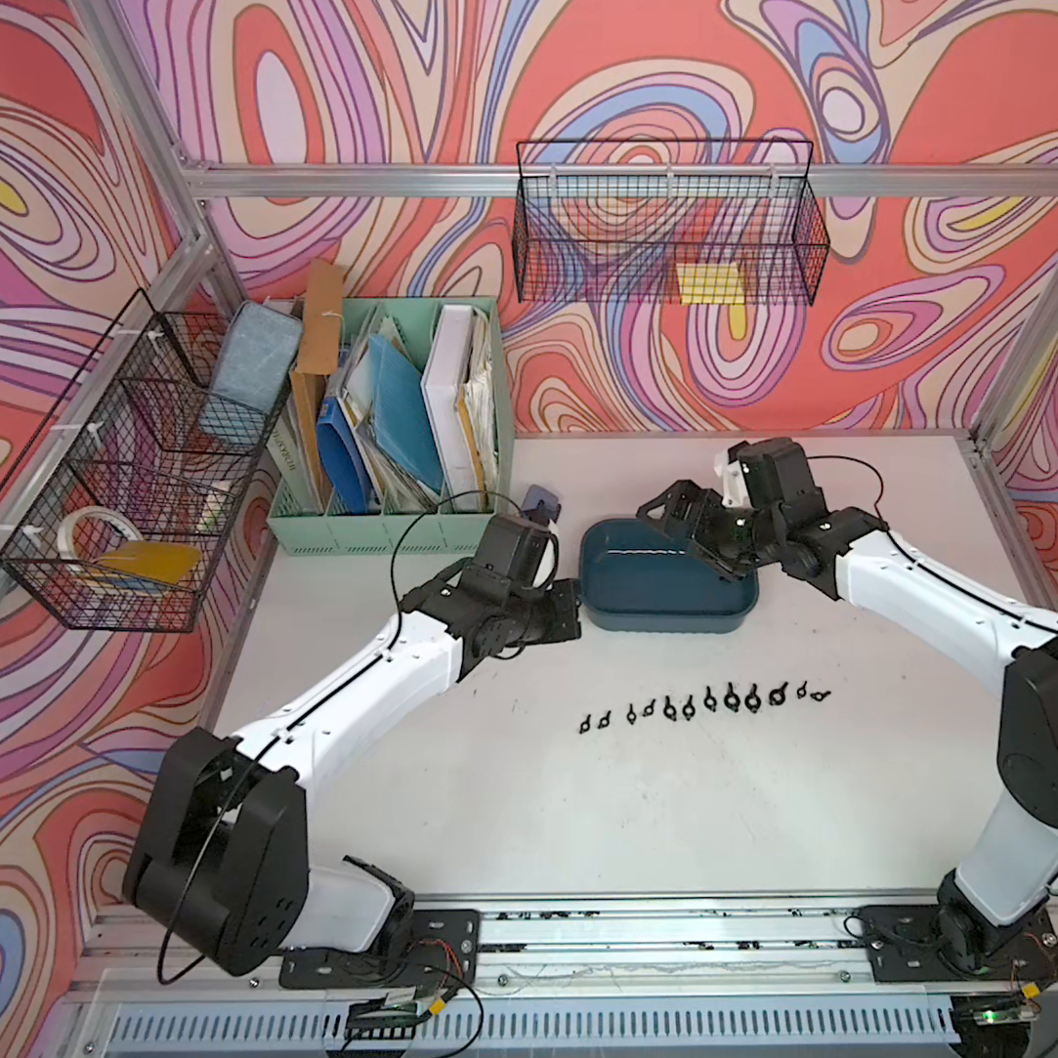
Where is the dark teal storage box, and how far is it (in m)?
(631, 580), 1.043 m
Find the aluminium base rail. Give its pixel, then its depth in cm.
(579, 980), 73.8 cm
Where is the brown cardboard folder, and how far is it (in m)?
(319, 357), 0.857 m
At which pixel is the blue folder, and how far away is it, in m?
(404, 434), 0.976 m
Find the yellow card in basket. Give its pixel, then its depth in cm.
(168, 563), 68.9 cm
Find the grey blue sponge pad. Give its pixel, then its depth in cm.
(261, 341), 82.0 cm
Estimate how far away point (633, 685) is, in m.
0.94
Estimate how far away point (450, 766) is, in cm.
88.3
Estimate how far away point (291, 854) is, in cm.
43.1
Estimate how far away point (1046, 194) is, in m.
0.95
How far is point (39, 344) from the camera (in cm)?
70.0
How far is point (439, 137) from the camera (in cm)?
89.5
